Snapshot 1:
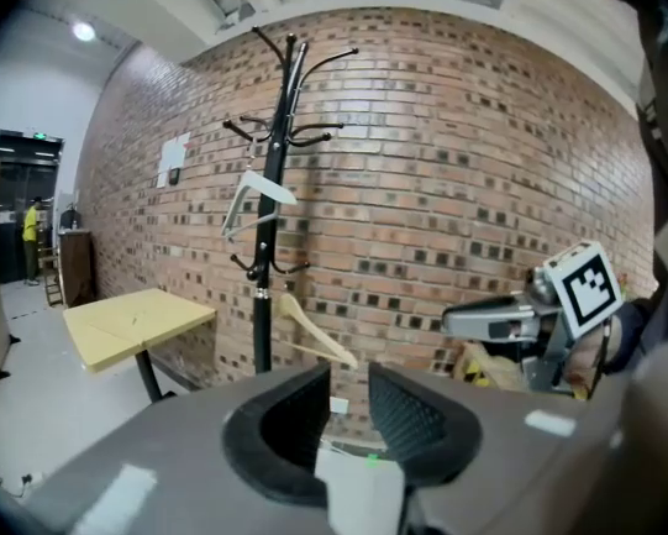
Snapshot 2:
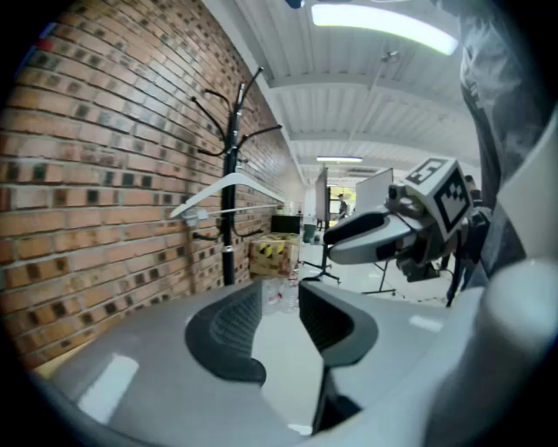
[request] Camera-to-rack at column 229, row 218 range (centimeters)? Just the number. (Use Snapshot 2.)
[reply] 40.8
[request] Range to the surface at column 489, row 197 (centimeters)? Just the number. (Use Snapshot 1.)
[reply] 51.5
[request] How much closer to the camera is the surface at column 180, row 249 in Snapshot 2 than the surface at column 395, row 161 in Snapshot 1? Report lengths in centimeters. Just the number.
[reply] 20.4
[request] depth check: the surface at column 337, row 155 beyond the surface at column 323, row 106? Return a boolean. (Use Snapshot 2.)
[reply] True
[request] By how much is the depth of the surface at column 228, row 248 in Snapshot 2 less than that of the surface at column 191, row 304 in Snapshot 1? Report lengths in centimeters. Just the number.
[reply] 44.1
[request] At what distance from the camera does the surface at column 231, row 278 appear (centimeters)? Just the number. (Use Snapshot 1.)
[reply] 80.7
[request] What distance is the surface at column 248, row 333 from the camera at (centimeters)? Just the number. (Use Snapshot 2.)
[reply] 8.2
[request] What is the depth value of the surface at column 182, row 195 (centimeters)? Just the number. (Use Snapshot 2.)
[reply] 38.2
